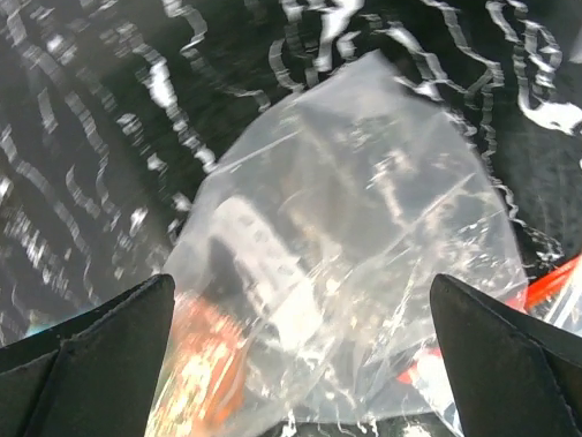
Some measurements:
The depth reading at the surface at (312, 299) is 32 cm.
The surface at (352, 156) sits 28 cm from the camera.
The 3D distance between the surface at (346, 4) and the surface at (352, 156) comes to 9 cm.
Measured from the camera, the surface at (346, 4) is 25 cm away.
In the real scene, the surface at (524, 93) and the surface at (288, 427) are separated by 30 cm, point to point.
